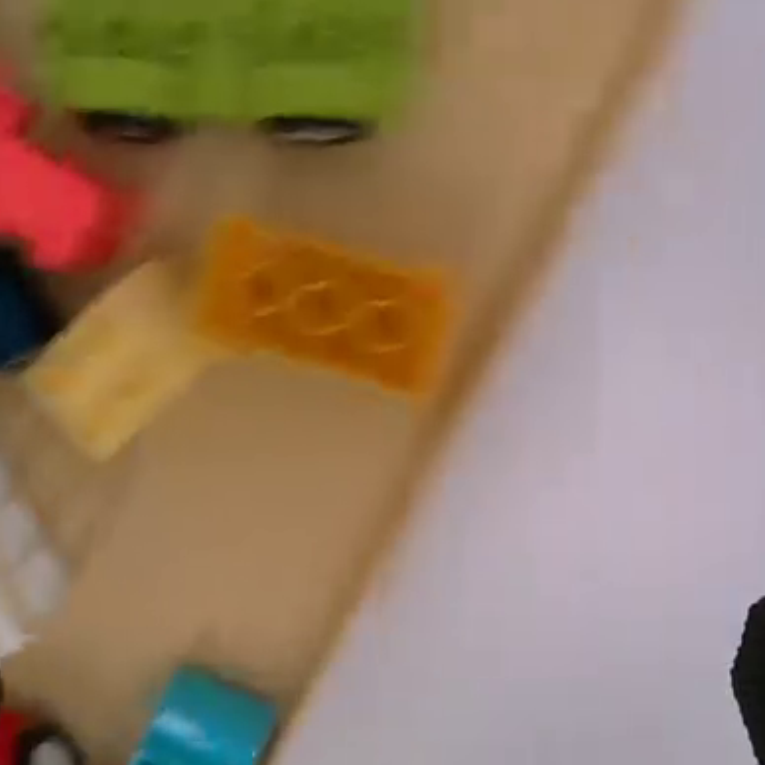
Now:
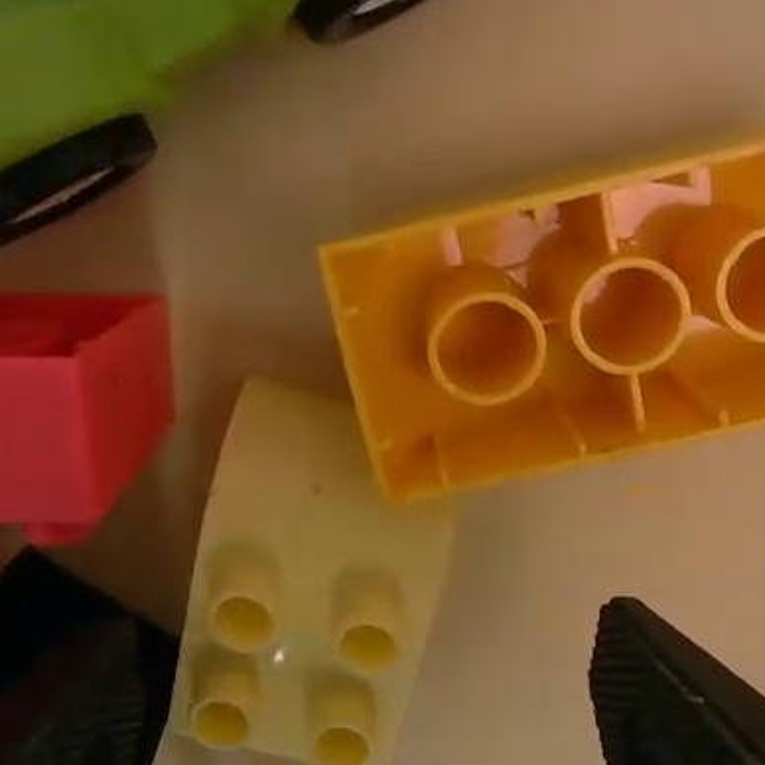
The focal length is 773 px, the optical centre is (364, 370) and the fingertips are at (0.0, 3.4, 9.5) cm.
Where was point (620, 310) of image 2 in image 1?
[318, 303]
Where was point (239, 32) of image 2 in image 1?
[234, 117]
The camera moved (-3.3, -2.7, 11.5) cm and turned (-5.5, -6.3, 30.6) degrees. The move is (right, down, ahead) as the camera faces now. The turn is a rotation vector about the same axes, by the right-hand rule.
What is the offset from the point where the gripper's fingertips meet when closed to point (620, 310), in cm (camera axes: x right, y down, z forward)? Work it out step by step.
Match in image 1: (318, 303)
Lens distortion: small
Without the rotation = (318, 303) rotated by (5.5, 6.3, -30.6) degrees = (352, 242)
Disparity in x = 352 - 620 = -268 px
Pixels from centre = 352 - 364 = -12 px
Depth = (focal length * move right - pixels from centre * move ahead) / disparity = (773 * (-3.3) - (-12) * 11.5) / (-268) = (-2550.9 - (-138)) / (-268) = -2412.9 / (-268) = 9.0 cm
Right of the camera = (x - centre x) * depth / focal length = (620 - 364) * 9.0 / 773 = 3.0 cm
Down from the camera = (y - centre y) * depth / focal length = (310 - 370) * 9.0 / 773 = -0.7 cm
From the fingertips = (right, down, depth) - fingertips = (3.0, -0.7, 9.0) - (0.0, 3.4, 9.5) = (3.0, -4.1, -0.5) cm
Between the fingers? no
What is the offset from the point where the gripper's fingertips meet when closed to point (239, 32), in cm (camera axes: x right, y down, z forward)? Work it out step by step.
Match in image 1: (234, 117)
Lens distortion: small
Without the rotation = (234, 117) rotated by (5.5, 6.3, -30.6) degrees = (183, 124)
Disparity in y = 124 - 32 = 92 px
Pixels from centre = 124 - 370 = -246 px
Depth = (focal length * move down - pixels from centre * move ahead) / disparity = (773 * (-2.7) - (-246) * 11.5) / 92 = (-2087.1 - (-2829)) / 92 = 741.9 / 92 = 8.1 cm
Right of the camera = (x - centre x) * depth / focal length = (239 - 364) * 8.1 / 773 = -1.3 cm
Down from the camera = (y - centre y) * depth / focal length = (32 - 370) * 8.1 / 773 = -3.5 cm
From the fingertips = (right, down, depth) - fingertips = (-1.3, -3.5, 8.1) - (0.0, 3.4, 9.5) = (-1.3, -6.9, -1.4) cm
Between the fingers? no
